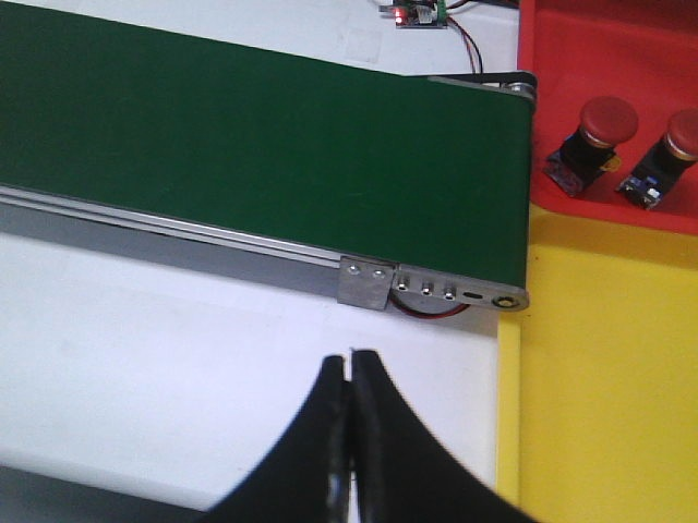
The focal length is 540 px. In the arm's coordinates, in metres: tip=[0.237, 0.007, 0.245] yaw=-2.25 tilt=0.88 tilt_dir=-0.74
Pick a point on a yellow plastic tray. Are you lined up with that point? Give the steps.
Yellow plastic tray: at (604, 337)
Going straight down, the gripper lands at: (332, 498)
Offset right in the image ≈ 0.189 m
Offset up in the image ≈ 0.101 m
Image right, in the arm's axes = (cos(yaw), sin(yaw)) = (cos(-2.25), sin(-2.25)) = (-0.628, -0.778)
Image up, in the arm's axes = (-sin(yaw), cos(yaw)) = (0.778, -0.628)
Move = offset right × image right + offset up × image up = 0.189 × (-0.628, -0.778) + 0.101 × (0.778, -0.628) = (-0.040, -0.210) m
New position = tip + move = (0.237, 0.007) + (-0.040, -0.210) = (0.197, -0.203) m
Length of the move = √((-0.040)² + (-0.210)²) = 0.214 m
Lined up (within 0.02 m)? 0.214 ≥ 0.02, so no
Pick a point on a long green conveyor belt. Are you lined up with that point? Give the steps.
Long green conveyor belt: at (245, 147)
Going straight down, the gripper lands at: (332, 498)
Offset right in the image ≈ -0.058 m
Offset up in the image ≈ 0.201 m
Image right, in the arm's axes = (cos(yaw), sin(yaw)) = (cos(-2.25), sin(-2.25)) = (-0.628, -0.778)
Image up, in the arm's axes = (-sin(yaw), cos(yaw)) = (0.778, -0.628)
Move = offset right × image right + offset up × image up = -0.058 × (-0.628, -0.778) + 0.201 × (0.778, -0.628) = (0.193, -0.081) m
New position = tip + move = (0.237, 0.007) + (0.193, -0.081) = (0.430, -0.074) m
Length of the move = √(0.193² + (-0.081)²) = 0.209 m
Lined up (within 0.02 m)? 0.209 ≥ 0.02, so no
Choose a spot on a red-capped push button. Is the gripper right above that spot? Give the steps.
Red-capped push button: at (606, 117)
Going straight down, the gripper lands at: (332, 498)
Offset right in the image ≈ 0.182 m
Offset up in the image ≈ 0.224 m
Image right, in the arm's axes = (cos(yaw), sin(yaw)) = (cos(-2.25), sin(-2.25)) = (-0.628, -0.778)
Image up, in the arm's axes = (-sin(yaw), cos(yaw)) = (0.778, -0.628)
Move = offset right × image right + offset up × image up = 0.182 × (-0.628, -0.778) + 0.224 × (0.778, -0.628) = (0.060, -0.282) m
New position = tip + move = (0.237, 0.007) + (0.060, -0.282) = (0.297, -0.275) m
Length of the move = √(0.060² + (-0.282)²) = 0.288 m
Lined up (within 0.02 m)? 0.288 ≥ 0.02, so no
